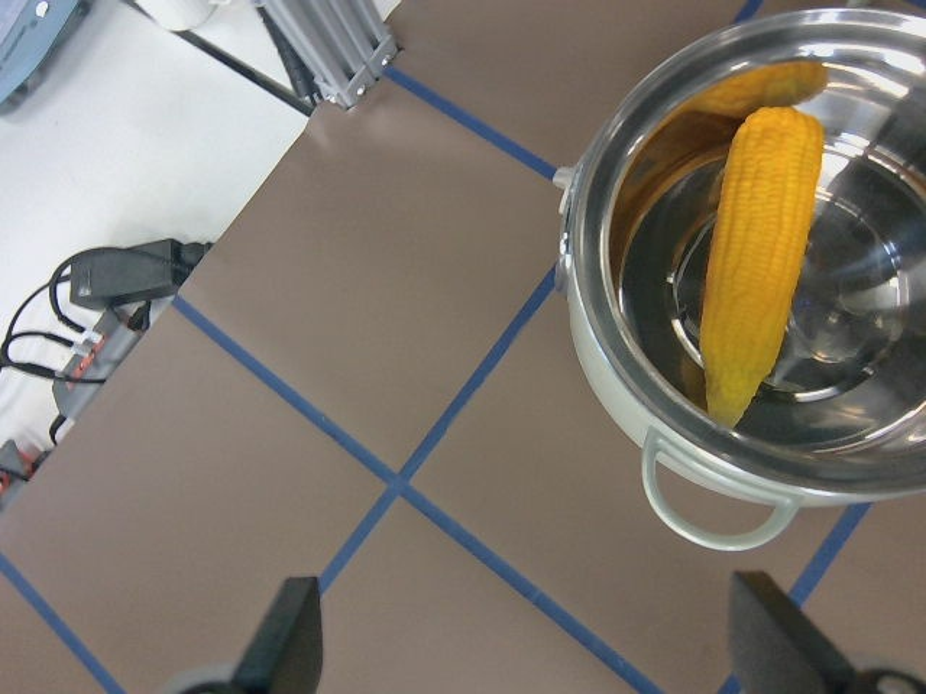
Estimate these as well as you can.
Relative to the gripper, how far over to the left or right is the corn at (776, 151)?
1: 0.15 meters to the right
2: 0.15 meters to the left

1: 0.15 meters to the right

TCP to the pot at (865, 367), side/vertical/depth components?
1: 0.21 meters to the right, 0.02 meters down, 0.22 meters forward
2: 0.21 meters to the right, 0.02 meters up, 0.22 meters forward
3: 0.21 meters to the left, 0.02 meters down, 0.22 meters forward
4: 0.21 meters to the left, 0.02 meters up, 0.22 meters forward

2: 0.21 meters to the right, 0.02 meters up, 0.22 meters forward

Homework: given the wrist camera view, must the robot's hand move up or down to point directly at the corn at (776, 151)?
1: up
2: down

1: up

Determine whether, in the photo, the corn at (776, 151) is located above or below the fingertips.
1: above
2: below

1: above

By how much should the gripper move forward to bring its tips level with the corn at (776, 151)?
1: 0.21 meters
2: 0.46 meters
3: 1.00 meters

1: 0.21 meters

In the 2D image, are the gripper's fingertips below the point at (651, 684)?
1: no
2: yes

1: no

